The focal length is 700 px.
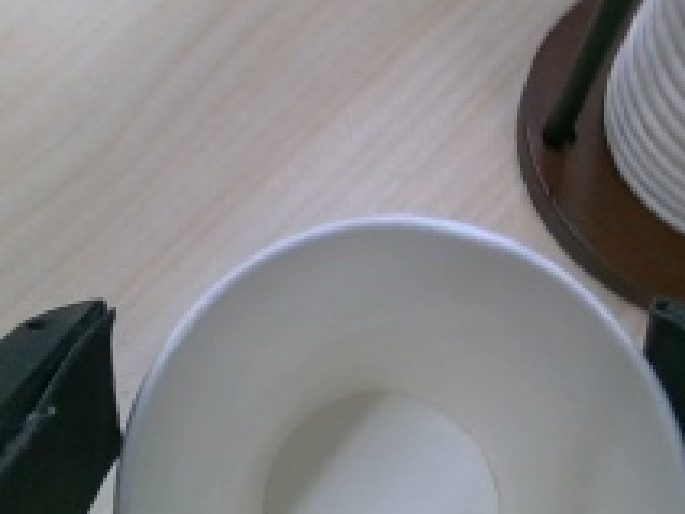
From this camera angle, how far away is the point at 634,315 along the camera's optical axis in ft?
0.58

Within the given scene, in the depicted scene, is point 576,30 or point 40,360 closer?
point 40,360

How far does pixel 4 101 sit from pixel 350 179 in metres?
0.10

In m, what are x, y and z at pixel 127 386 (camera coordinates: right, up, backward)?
(-0.054, -0.032, -0.171)

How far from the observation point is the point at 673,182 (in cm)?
16.4

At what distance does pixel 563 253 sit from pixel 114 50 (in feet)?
0.46

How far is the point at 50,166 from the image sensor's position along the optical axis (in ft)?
0.63

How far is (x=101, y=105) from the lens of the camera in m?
0.20

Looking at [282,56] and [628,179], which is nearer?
[628,179]

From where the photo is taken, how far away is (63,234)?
0.18m

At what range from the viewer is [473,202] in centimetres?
18.9

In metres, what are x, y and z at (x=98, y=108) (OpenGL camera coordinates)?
(-0.070, 0.042, -0.200)

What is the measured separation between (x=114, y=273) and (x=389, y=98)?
3.52 inches

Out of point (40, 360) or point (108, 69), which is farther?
point (108, 69)

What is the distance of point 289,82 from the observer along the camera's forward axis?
203 mm

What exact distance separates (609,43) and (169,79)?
118mm

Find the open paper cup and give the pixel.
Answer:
[405,457]

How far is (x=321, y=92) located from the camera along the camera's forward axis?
0.662 feet
